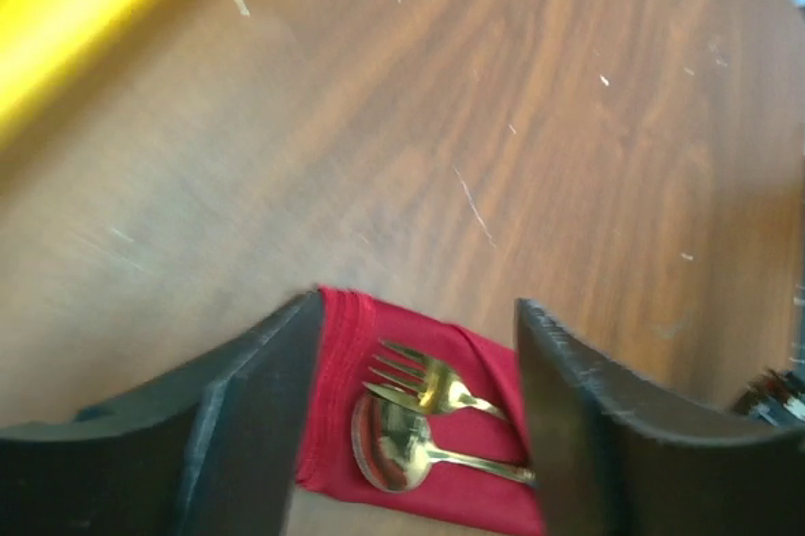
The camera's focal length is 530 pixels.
Work out how far left or right the red fabric at (457,494) is from the claw. I need it in cm. Answer: Right: 1.3 centimetres
